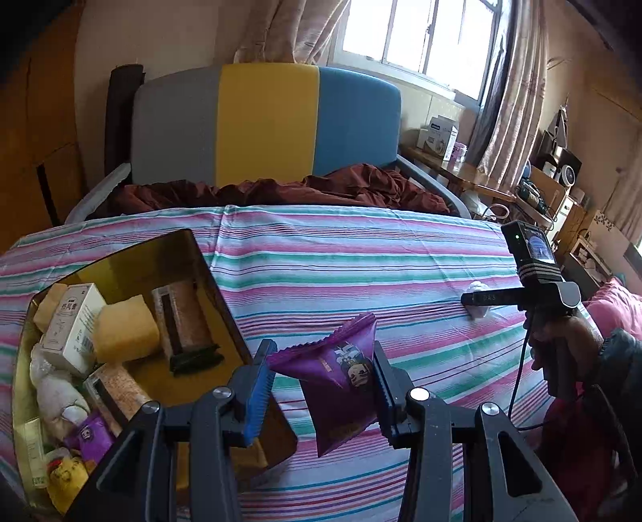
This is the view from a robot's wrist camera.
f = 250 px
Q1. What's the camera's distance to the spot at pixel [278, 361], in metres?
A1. Around 0.099 m

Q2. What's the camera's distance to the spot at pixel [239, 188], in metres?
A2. Around 0.441 m

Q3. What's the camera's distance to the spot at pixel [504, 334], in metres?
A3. Around 0.288 m

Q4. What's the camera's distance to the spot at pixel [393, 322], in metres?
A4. Around 0.281 m

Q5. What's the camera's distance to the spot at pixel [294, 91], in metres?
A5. Around 0.718 m

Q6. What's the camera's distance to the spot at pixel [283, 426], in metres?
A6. Around 0.140 m

